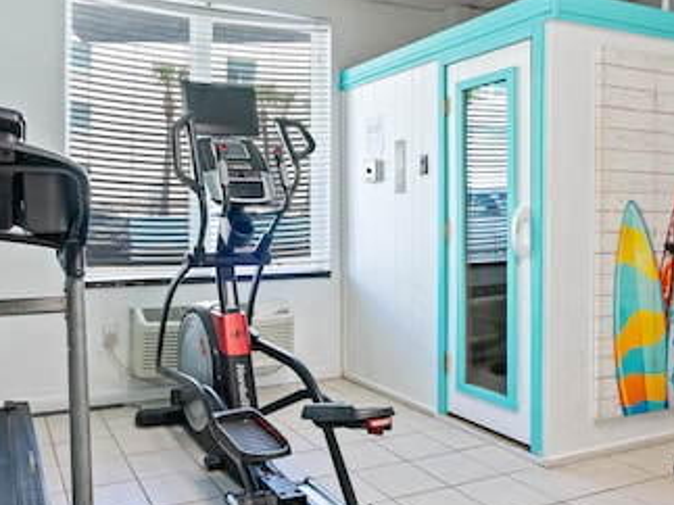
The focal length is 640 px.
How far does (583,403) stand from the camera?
3.35m

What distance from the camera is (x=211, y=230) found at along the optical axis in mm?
4395

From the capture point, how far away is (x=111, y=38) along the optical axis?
3.99m

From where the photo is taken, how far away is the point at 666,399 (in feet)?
11.8

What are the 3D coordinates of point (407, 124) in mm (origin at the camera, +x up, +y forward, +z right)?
(811, 4144, 428)

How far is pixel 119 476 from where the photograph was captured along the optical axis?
9.45ft

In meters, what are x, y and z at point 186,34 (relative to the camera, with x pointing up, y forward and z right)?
(1.47, 4.25, -1.03)

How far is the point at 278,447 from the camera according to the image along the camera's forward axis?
2523 mm

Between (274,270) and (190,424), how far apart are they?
143 cm

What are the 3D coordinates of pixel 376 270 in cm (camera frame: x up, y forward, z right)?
(-13, 448, 25)

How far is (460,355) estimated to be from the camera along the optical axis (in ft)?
12.4

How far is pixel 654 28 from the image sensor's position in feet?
11.4

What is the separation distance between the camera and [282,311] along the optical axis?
174 inches

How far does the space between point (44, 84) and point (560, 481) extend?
140 inches

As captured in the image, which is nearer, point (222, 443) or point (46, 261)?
point (222, 443)

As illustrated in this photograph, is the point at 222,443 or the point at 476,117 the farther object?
the point at 476,117

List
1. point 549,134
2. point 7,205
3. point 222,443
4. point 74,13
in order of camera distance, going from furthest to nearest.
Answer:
point 74,13 → point 549,134 → point 222,443 → point 7,205

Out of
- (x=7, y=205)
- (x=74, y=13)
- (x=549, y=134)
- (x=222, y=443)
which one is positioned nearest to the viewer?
(x=7, y=205)

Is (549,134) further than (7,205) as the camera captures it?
Yes

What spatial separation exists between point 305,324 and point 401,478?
6.12 feet

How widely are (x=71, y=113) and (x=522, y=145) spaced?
2649mm

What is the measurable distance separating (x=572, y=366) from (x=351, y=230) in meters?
1.91

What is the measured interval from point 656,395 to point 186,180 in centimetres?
267
